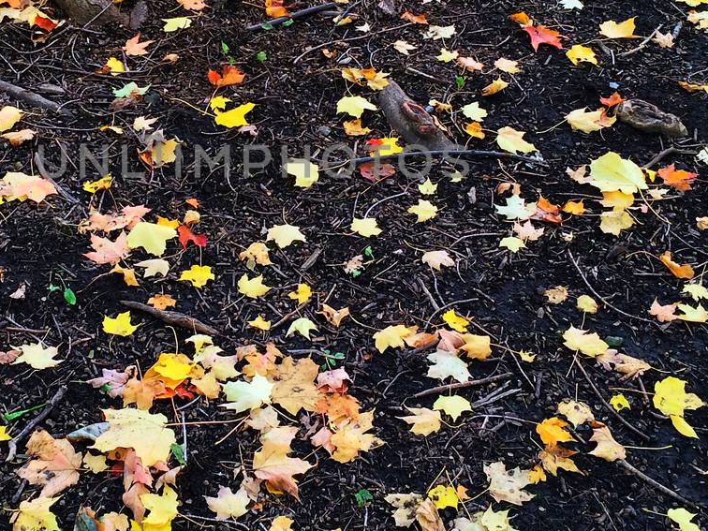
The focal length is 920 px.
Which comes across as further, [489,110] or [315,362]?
[489,110]

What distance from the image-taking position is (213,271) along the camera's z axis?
10.2 ft

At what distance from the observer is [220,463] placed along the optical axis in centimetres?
262

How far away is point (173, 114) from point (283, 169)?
0.51 meters

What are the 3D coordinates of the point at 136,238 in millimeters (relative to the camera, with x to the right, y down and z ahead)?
(-753, -93, 3122)

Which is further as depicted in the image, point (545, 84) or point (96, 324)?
point (545, 84)

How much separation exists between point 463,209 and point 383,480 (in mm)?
1150

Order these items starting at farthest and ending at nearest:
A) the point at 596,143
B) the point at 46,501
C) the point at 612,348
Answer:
the point at 596,143 > the point at 612,348 > the point at 46,501

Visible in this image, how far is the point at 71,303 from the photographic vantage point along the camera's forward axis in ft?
9.60

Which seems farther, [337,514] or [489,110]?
[489,110]

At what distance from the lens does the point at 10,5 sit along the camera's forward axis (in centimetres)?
380

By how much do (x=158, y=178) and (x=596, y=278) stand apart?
1.58 meters

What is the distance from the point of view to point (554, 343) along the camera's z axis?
120 inches

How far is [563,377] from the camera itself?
296 cm

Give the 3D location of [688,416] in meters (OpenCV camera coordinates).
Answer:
(0.97, 0.43, 2.91)

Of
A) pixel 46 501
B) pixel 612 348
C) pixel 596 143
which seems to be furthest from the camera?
pixel 596 143

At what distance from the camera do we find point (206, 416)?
2717 mm

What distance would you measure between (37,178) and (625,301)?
6.85 feet

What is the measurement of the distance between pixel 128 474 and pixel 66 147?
139 centimetres

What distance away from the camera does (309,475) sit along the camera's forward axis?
2644 millimetres

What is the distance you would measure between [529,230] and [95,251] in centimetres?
153

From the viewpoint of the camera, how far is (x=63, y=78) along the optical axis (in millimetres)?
3617

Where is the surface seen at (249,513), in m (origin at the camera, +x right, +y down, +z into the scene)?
(-0.29, 0.66, 2.54)
